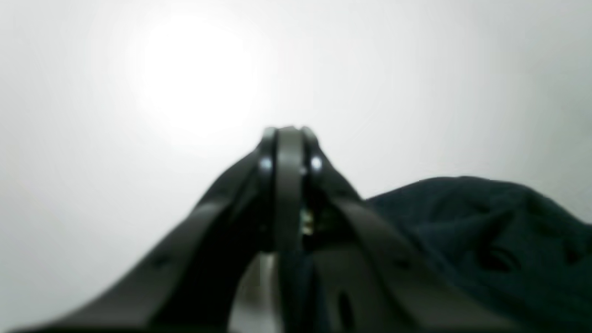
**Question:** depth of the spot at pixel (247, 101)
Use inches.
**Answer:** 6.6 inches

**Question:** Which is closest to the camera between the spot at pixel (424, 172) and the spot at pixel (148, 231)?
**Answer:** the spot at pixel (148, 231)

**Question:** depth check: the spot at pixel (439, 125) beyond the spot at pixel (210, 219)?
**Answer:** yes

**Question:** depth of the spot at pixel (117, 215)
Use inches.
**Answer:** 5.7 inches

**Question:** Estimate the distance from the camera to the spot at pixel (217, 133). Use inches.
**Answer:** 6.4 inches

